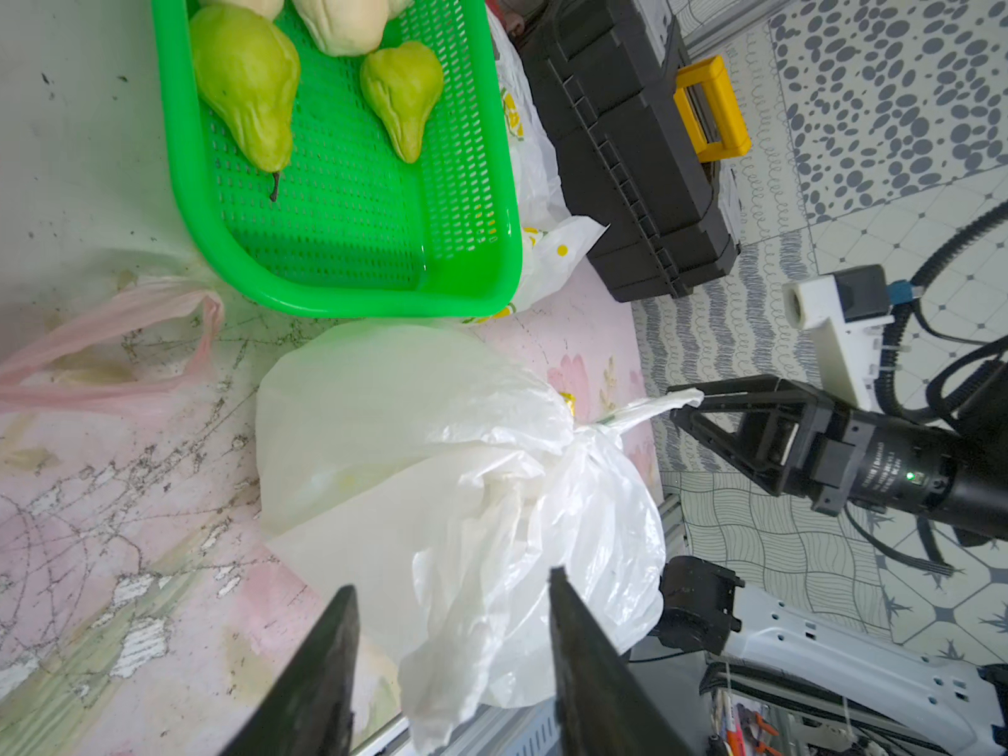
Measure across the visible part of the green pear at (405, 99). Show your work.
Physical span ≈ 6.6 cm
Edges: (378, 116), (443, 77)
Apparent span = sqrt((443 - 378)^2 + (116 - 77)^2) = 76 px
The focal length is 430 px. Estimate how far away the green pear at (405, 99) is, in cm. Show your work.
Distance from the camera = focal length * physical span / apparent span = 430 * 6.6 / 76 = 37.3 cm
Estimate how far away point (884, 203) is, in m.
0.59
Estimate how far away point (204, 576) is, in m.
0.26
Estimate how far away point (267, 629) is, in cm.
28.3
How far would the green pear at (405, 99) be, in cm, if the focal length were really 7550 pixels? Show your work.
Distance from the camera = focal length * physical span / apparent span = 7550 * 6.6 / 76 = 655.7 cm
